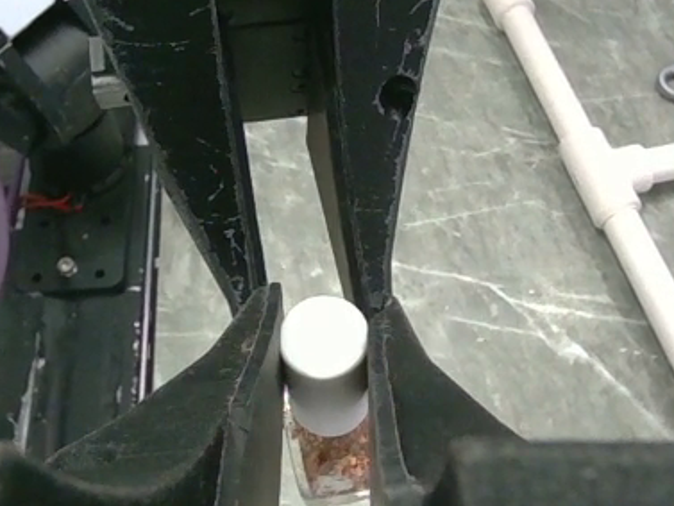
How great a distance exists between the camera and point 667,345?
47.5cm

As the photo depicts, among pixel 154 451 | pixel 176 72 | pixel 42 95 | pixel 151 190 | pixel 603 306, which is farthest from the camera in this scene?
pixel 151 190

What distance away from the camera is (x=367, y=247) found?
0.543 feet

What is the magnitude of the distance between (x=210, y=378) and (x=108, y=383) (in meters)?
0.400

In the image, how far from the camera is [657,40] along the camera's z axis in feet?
2.033

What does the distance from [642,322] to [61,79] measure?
384 millimetres

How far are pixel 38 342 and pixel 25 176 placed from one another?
0.385 feet

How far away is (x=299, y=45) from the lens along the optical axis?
15.1 cm

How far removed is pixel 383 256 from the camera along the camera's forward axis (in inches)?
6.60

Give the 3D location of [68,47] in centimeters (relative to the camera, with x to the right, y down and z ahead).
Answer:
(-14.9, -11.4, 42.8)

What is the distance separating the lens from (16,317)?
0.495m

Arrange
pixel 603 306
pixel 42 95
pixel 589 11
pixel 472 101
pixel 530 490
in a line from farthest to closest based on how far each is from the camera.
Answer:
pixel 589 11 > pixel 472 101 > pixel 603 306 > pixel 42 95 > pixel 530 490

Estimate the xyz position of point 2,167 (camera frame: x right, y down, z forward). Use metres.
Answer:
(-0.223, -0.058, 0.519)

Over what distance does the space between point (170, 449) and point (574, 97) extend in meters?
0.533

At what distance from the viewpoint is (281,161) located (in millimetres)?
560

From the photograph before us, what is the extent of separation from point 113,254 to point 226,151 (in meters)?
0.381

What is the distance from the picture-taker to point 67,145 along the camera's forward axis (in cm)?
47.8

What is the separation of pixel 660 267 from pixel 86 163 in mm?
374

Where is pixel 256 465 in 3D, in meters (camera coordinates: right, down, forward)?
(-0.010, 0.025, 0.094)

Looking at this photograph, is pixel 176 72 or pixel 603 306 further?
pixel 603 306

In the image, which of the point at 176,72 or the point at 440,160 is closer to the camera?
the point at 176,72

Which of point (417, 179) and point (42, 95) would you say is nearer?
point (42, 95)

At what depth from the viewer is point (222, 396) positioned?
0.095m
